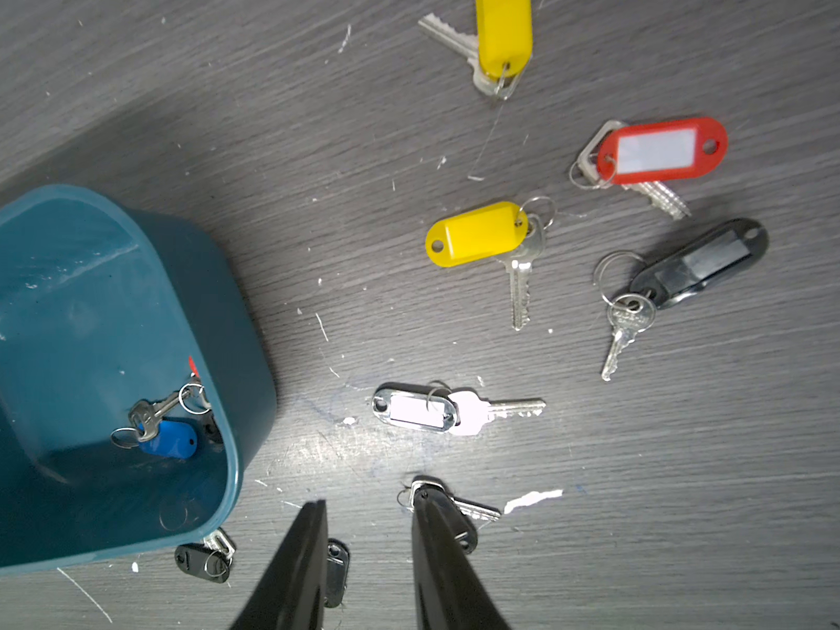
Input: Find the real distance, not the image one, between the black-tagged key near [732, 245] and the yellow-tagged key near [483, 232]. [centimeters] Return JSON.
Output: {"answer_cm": 9.6}
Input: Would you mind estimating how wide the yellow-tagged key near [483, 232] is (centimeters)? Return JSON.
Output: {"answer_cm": 2.2}
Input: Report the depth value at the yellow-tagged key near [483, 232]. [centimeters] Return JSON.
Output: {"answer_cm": 17.3}
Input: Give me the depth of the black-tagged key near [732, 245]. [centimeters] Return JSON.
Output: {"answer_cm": 14.0}
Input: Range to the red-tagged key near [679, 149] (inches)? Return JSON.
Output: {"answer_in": 5.9}
